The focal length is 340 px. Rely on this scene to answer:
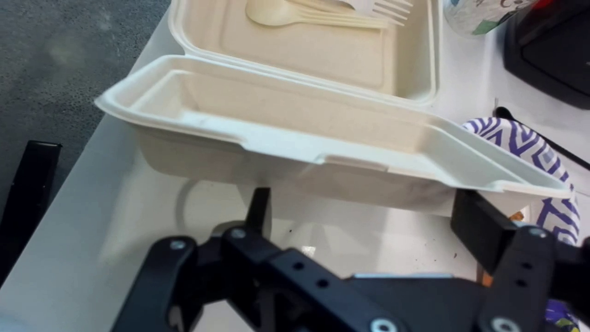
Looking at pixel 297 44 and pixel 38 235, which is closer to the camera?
pixel 38 235

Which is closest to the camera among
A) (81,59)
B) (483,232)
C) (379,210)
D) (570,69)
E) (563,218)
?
(483,232)

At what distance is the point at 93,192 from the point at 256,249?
0.193 metres

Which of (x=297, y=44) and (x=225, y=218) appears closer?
(x=225, y=218)

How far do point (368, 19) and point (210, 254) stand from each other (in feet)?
1.071

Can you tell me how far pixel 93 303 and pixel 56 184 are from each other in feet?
3.176

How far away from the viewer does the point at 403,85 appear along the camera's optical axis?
1.092ft

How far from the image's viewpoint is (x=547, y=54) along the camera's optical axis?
36.7 cm

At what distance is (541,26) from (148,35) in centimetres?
121.3

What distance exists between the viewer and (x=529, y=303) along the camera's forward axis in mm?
77

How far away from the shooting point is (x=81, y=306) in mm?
223

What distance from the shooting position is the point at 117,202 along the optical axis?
0.807ft

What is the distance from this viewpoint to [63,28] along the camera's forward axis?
1.142 m

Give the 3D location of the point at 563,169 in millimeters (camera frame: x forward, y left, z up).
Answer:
(339, -266, -2)

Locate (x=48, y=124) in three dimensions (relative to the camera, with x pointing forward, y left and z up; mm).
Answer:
(1040, 764, 132)

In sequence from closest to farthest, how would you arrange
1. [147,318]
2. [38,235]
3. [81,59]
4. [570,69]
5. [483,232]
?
[147,318], [483,232], [38,235], [570,69], [81,59]

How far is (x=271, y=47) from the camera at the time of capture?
0.321m

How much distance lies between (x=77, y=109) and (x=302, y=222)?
1.086 metres

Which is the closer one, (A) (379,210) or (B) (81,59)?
(A) (379,210)

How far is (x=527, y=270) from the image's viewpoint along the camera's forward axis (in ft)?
0.295

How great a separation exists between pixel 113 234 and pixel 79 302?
0.047m

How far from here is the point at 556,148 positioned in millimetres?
391

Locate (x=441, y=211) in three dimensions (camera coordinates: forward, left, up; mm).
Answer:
(170, -72, -22)
